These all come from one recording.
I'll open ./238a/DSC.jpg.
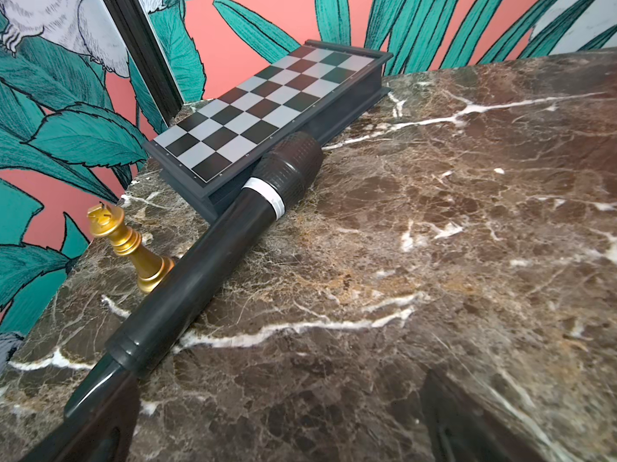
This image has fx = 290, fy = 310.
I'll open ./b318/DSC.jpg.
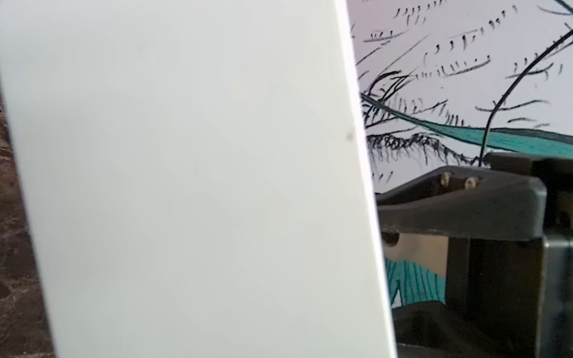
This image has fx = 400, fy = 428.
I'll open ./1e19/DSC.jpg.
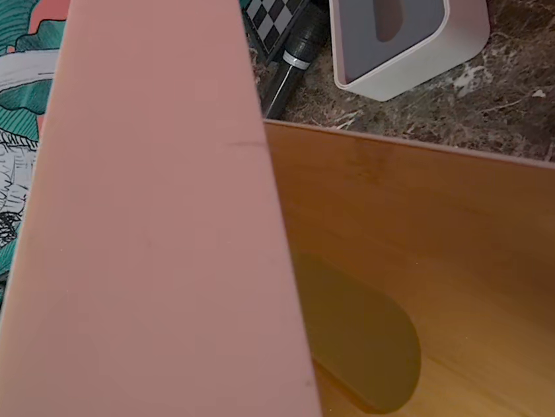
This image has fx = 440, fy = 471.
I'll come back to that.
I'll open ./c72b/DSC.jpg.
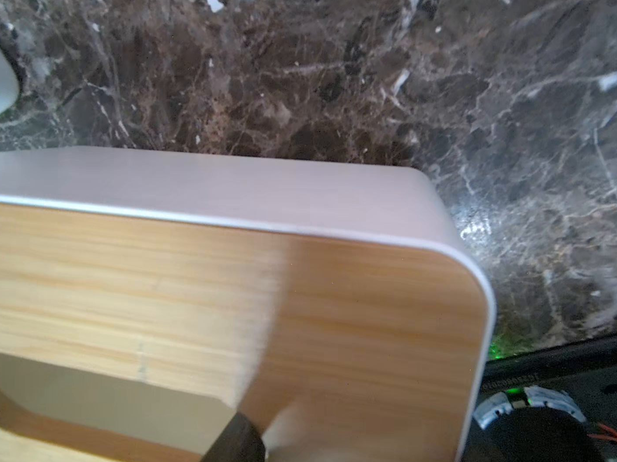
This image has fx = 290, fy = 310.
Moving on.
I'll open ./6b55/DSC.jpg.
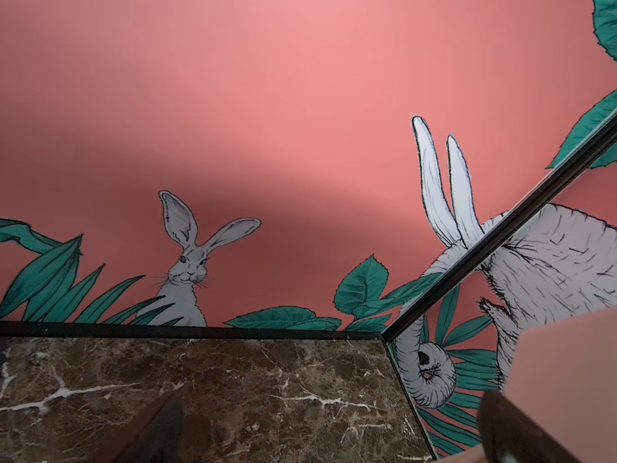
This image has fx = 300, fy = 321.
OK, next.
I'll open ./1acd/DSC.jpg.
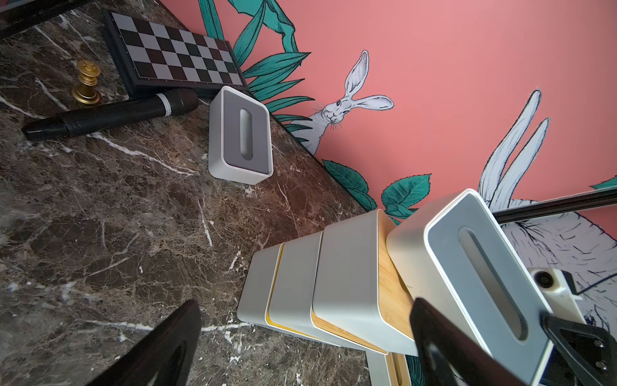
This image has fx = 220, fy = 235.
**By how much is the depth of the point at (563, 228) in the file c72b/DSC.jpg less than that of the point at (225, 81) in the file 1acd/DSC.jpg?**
0.349 meters.

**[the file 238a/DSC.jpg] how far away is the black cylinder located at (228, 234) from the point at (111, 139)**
0.271 meters.

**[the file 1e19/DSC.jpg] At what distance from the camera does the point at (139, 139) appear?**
0.099 meters.

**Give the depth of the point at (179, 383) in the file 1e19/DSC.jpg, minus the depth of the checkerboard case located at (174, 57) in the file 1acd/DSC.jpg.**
-0.341 meters.

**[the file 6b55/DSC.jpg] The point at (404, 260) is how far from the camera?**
0.749 meters.

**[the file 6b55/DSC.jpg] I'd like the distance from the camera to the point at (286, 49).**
0.384 meters.

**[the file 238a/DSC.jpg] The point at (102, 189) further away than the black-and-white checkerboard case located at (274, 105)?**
Yes.

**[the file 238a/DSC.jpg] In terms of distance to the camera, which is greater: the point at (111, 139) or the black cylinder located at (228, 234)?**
The point at (111, 139).

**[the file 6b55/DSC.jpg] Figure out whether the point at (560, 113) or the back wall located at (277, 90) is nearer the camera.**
The back wall located at (277, 90).

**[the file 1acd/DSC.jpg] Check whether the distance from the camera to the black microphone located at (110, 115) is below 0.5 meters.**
Yes.

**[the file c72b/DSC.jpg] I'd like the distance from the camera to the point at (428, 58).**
0.136 meters.

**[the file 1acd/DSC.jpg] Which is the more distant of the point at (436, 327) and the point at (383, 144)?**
The point at (383, 144).

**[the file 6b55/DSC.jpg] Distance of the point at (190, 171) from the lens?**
0.452 meters.

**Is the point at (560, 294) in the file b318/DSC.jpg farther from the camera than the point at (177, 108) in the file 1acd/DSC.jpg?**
No.

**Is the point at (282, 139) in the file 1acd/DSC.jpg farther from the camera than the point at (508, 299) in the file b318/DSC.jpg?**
Yes.

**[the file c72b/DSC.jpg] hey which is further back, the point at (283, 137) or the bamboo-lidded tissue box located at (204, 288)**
The point at (283, 137).

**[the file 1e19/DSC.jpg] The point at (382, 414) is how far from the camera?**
0.154 meters.

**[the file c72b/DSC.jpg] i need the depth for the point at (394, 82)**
0.143 meters.

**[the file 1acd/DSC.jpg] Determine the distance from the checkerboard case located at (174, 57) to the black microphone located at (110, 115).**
0.167 meters.

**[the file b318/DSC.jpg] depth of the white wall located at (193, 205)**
0.057 meters.

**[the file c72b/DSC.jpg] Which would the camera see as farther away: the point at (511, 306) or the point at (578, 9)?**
The point at (511, 306).

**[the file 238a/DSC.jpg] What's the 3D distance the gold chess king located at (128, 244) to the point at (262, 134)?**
0.142 meters.

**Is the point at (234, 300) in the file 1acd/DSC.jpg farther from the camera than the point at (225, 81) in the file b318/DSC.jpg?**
Yes.

